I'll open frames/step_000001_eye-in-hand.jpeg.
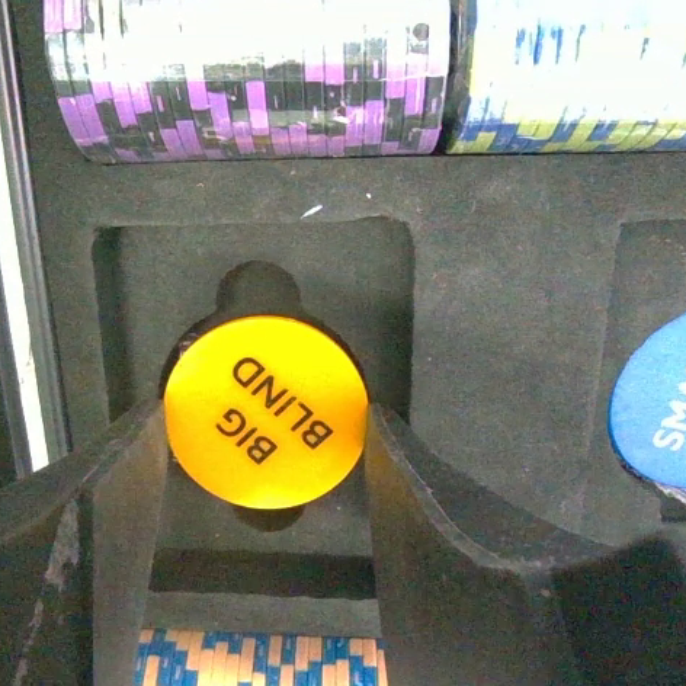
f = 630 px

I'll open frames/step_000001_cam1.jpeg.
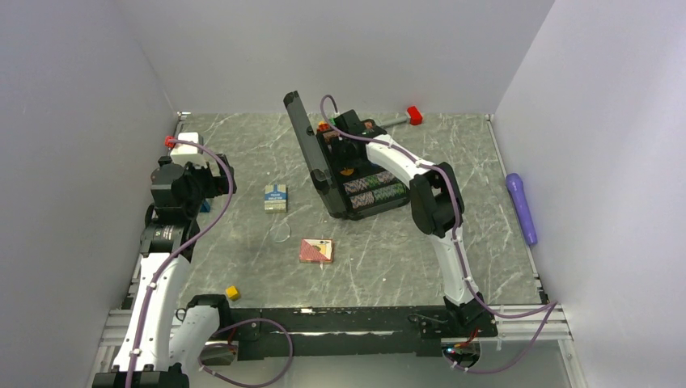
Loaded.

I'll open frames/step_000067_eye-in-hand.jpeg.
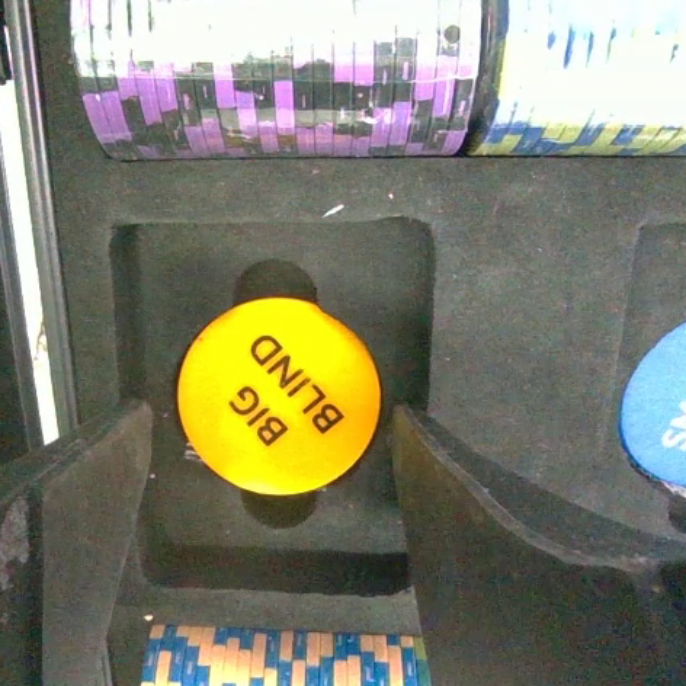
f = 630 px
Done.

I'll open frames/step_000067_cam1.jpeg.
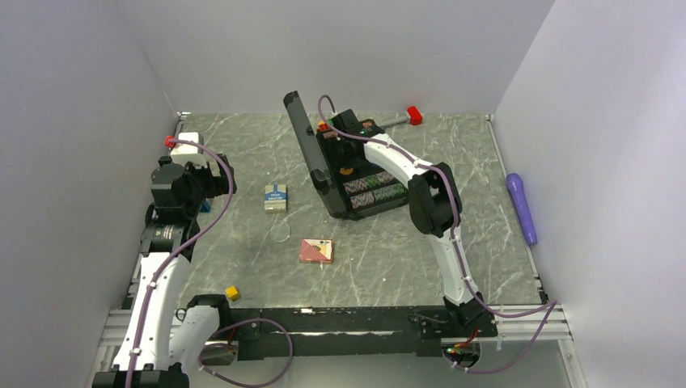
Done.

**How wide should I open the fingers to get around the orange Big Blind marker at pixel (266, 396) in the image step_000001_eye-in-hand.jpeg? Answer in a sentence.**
The width of the orange Big Blind marker at pixel (266, 396) in the image step_000001_eye-in-hand.jpeg is 4.5cm.

